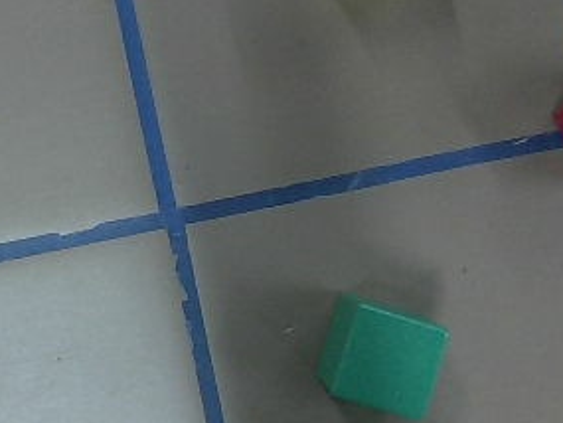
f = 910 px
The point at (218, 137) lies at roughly 49.0cm from the camera.
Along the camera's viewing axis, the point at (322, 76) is 49.2cm out.
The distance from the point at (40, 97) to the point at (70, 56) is 2.7cm.
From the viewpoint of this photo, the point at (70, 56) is 48.1cm away.
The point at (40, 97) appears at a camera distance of 48.2cm.
